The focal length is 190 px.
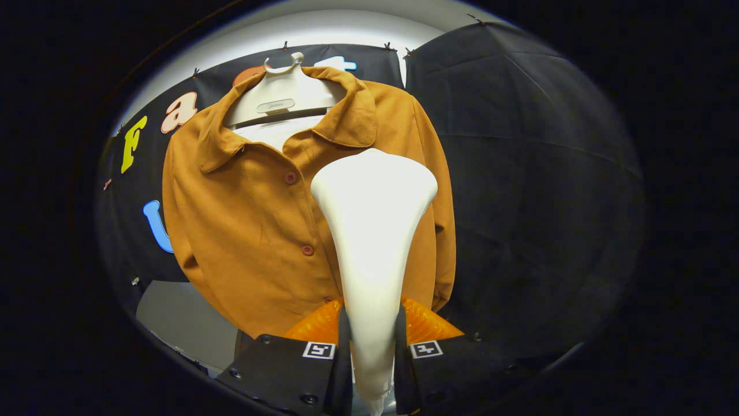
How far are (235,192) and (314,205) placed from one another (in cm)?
10.5

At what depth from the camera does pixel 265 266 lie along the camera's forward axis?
0.696 ft

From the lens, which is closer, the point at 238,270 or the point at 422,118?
the point at 238,270

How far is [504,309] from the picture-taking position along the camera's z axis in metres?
0.495

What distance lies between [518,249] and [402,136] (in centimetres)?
55.4

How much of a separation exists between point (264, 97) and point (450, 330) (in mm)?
324

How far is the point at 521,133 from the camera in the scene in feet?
1.286

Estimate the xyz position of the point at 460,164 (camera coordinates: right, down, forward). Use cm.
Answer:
(33.5, -22.4, 65.1)

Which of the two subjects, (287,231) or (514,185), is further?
(514,185)

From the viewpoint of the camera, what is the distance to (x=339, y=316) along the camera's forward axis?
102mm

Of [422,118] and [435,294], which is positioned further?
[435,294]

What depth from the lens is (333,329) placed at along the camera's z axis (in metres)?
0.088

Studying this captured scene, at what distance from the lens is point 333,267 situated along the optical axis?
0.232 m

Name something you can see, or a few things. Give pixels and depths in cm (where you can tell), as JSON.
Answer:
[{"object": "white hanger", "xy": [282, 95]}, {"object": "black cloth wall", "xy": [532, 173], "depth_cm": 40.0}, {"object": "white garment steamer", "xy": [373, 231]}, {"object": "ochre-brown buttoned shirt", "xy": [253, 219], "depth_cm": 19.6}]

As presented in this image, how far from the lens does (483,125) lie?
511mm

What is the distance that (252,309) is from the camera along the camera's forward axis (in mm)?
216

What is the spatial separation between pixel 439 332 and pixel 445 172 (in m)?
0.239

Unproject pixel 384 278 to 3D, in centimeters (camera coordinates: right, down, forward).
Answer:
(0.7, 4.1, 10.4)
